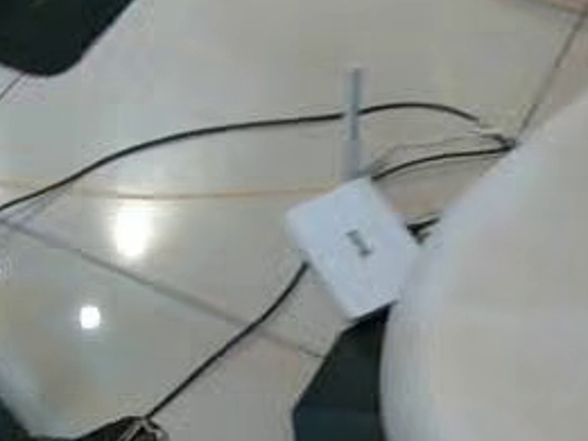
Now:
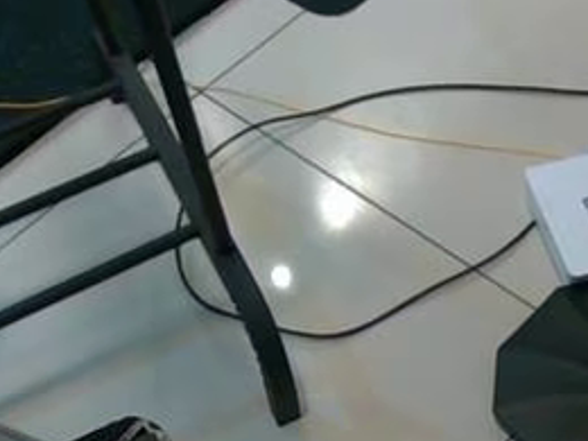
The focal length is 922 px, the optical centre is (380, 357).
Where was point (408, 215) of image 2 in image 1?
[173, 283]
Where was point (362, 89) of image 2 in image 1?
[99, 152]
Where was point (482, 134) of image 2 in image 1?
[235, 180]
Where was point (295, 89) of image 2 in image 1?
[25, 166]
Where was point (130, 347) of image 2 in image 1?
out of view
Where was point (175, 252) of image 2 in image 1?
out of view
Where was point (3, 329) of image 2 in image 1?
out of view
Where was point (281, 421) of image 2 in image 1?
out of view
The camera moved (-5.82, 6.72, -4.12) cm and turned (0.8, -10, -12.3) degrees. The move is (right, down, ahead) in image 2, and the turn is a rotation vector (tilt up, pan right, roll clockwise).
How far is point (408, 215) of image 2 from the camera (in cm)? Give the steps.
In image 1: (173, 283)
Lens distortion: small
Corrected for the turn = (173, 283) rotated by (-0.8, 10, 12.3) degrees = (355, 273)
Disparity in y = 273 - 215 = 58 px
Pixels from centre = 273 - 357 = -84 px
Depth = (focal length · move down - pixels from centre · move ahead) / disparity = (922 · 6.72 - (-84) · (-4.12)) / 58 = (6195.84 - 346.08) / 58 = 5849.76 / 58 = 100.9 cm
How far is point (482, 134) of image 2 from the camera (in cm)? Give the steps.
In image 1: (235, 180)
Lens distortion: small
Corrected for the turn = (235, 180) rotated by (-0.8, 10, 12.3) degrees = (435, 185)
Disparity in y = 185 - 134 = 51 px
Pixels from centre = 185 - 357 = -172 px
Depth = (focal length · move down - pixels from centre · move ahead) / disparity = (922 · 6.72 - (-172) · (-4.12)) / 51 = (6195.84 - 708.64) / 51 = 5487.2 / 51 = 107.6 cm
